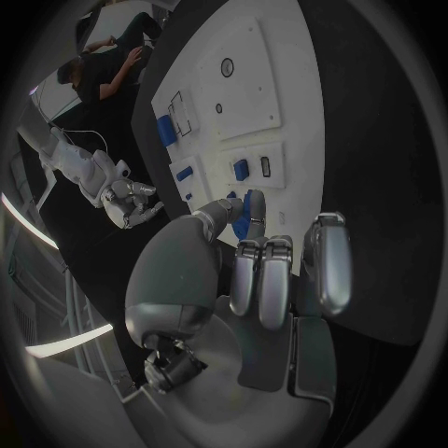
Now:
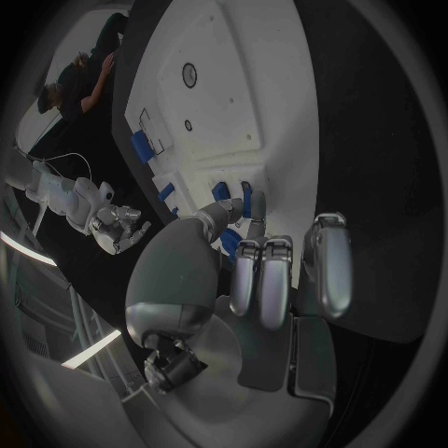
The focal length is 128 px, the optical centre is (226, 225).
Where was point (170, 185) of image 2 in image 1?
[188, 168]
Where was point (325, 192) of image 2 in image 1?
[331, 165]
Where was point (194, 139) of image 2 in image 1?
[222, 121]
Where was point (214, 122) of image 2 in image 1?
[243, 105]
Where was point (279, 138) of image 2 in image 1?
[294, 120]
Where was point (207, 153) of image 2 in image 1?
[233, 133]
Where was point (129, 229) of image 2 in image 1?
[141, 206]
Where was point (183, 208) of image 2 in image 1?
[198, 193]
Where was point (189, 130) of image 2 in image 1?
[219, 112]
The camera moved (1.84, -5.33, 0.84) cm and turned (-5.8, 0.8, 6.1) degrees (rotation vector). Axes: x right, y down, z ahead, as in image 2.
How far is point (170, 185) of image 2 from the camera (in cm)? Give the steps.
Same point in image 1: (188, 168)
Lens distortion: too large to triangulate
Estimated depth ≈ 24.9 cm
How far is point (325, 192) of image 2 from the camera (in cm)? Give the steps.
Same point in image 1: (331, 165)
Lens distortion: too large to triangulate
Estimated depth ≈ 9.7 cm
